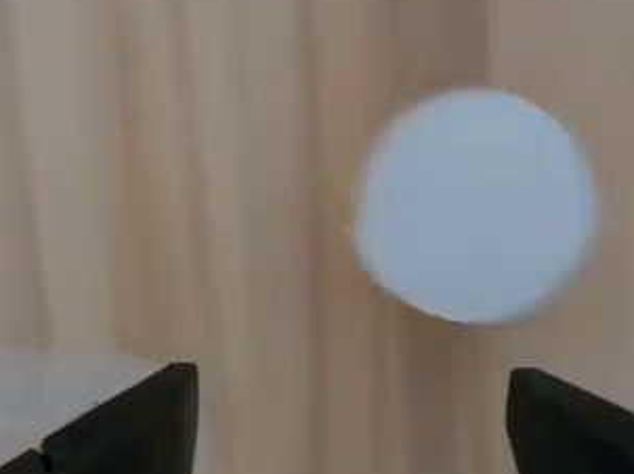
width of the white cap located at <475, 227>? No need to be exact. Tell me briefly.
Best guess: 4 centimeters.
